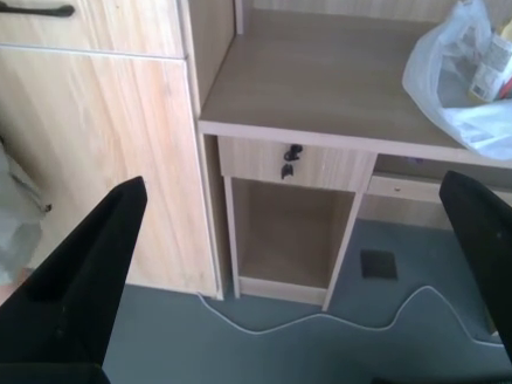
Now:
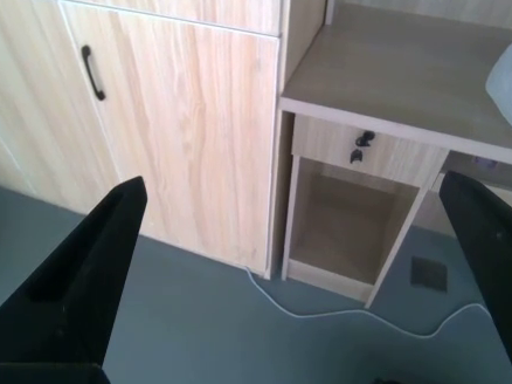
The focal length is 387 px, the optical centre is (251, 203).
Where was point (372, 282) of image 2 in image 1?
[325, 286]
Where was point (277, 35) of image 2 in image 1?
[183, 57]
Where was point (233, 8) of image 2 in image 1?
[129, 34]
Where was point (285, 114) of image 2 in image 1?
[207, 137]
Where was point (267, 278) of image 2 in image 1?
[220, 298]
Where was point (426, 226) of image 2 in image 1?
[368, 219]
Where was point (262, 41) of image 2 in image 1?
[167, 65]
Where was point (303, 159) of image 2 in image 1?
[234, 179]
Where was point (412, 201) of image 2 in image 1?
[350, 206]
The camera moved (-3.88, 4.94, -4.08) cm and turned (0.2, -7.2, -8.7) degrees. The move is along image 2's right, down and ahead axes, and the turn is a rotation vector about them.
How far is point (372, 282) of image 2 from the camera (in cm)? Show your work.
Match in image 1: (325, 286)
Lens distortion: small
Without the rotation = (325, 286) rotated by (-0.2, 7.2, 8.7) degrees = (363, 304)
Parallax in y = 304 - 282 = 22 px
Pixels from centre = 304 - 203 = 101 px
Depth = (focal length * move down - pixels from centre * move ahead) / parallax = (387 * 4.94 - 101 * (-4.08)) / 22 = (1911.78 - (-412.08)) / 22 = 2323.86 / 22 = 105.6 cm
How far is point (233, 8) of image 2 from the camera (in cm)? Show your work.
Match in image 1: (129, 34)
Lens distortion: small
Without the rotation = (129, 34) rotated by (-0.2, 7.2, 8.7) degrees = (206, 28)
Parallax in x = 206 - 233 = -27 px
Pixels from centre = 206 - 251 = -45 px
Depth = (focal length * move right - pixels from centre * move ahead) / parallax = (387 * (-3.88) - (-45) * (-4.08)) / (-27) = (-1501.56 - 183.6) / (-27) = -1685.16 / (-27) = 62.4 cm
